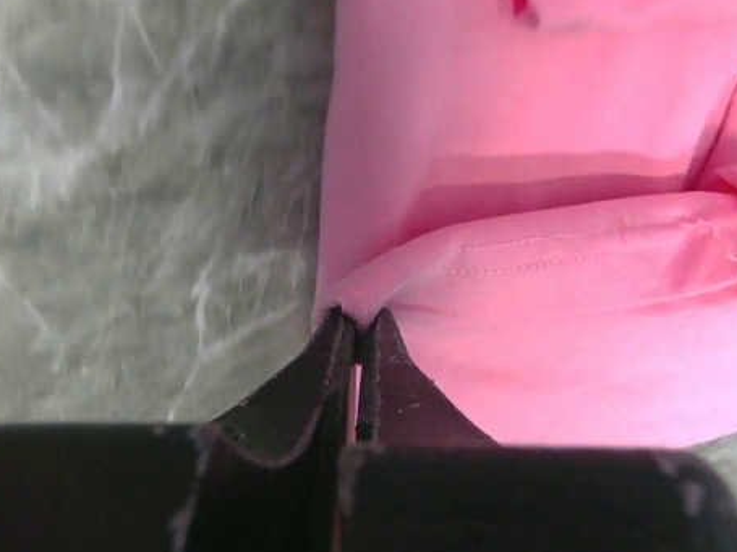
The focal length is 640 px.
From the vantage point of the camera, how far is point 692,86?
0.17 meters

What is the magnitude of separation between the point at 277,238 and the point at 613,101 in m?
0.10

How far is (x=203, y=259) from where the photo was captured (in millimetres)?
154

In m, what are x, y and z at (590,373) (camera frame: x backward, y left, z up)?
(-0.213, -0.075, -0.033)

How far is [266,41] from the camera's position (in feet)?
0.41

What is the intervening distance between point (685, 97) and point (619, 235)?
4.6cm

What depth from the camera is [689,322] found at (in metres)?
0.20

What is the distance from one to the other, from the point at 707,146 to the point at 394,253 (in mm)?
108

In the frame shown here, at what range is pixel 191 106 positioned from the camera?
129 mm

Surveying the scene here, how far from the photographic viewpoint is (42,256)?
0.14 meters

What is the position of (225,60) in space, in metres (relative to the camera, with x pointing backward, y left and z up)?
(-0.126, 0.029, 0.043)

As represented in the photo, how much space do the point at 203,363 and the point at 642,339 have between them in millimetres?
139

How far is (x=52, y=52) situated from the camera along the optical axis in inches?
4.49

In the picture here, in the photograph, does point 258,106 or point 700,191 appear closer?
point 258,106

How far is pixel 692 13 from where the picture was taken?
15.4cm

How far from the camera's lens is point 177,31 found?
119 millimetres

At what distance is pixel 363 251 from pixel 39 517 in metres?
0.13

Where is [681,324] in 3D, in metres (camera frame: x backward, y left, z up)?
(-0.203, -0.102, -0.016)

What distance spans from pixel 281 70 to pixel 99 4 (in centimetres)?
3.6

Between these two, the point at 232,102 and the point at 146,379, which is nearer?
the point at 232,102

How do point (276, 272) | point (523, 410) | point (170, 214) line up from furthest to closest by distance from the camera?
point (523, 410), point (276, 272), point (170, 214)

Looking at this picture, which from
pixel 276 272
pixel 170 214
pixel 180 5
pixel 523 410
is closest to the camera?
pixel 180 5

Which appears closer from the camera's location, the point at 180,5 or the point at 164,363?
the point at 180,5
